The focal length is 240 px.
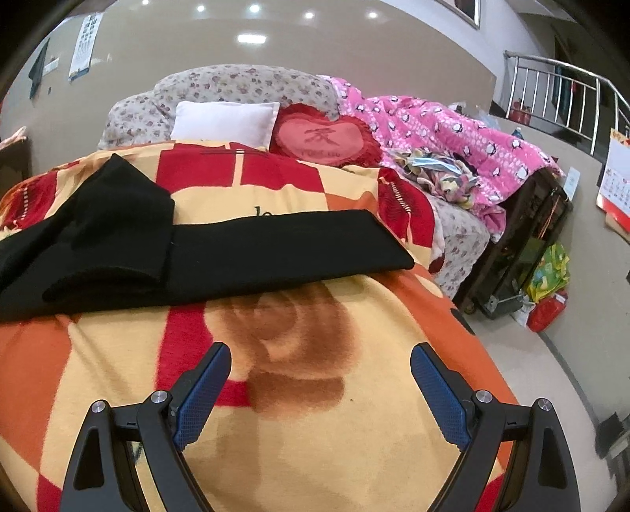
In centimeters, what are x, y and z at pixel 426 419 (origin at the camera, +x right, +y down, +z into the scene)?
(6.4, 8.2, 11.4)

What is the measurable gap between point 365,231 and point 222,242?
0.445ft

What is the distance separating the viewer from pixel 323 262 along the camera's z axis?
0.636 ft

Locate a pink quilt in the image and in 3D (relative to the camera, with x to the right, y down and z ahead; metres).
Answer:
(453, 138), at (0.552, -0.568, 0.746)

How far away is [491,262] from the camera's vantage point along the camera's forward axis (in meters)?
0.771

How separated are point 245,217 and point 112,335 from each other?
17.1 cm

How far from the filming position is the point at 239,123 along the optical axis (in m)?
0.713

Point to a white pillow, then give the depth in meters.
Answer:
(225, 122), 0.693 meters

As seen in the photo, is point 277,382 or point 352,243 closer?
point 277,382

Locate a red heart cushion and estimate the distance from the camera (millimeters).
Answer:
[323, 138], 787 millimeters

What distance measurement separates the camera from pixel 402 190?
562 millimetres

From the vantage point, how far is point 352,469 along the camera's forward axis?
92 mm

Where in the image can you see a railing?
(559,95)

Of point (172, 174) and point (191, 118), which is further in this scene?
point (191, 118)

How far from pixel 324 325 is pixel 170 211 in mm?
196

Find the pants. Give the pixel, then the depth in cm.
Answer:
(256, 252), 19.6 cm

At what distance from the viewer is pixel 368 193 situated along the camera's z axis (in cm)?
32.6

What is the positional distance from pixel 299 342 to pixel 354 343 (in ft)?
0.120

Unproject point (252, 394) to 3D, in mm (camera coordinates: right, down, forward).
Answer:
(-35, 63, 119)

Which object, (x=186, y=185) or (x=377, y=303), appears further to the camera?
(x=186, y=185)

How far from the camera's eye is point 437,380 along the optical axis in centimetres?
8.1

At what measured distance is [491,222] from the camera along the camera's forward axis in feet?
2.242
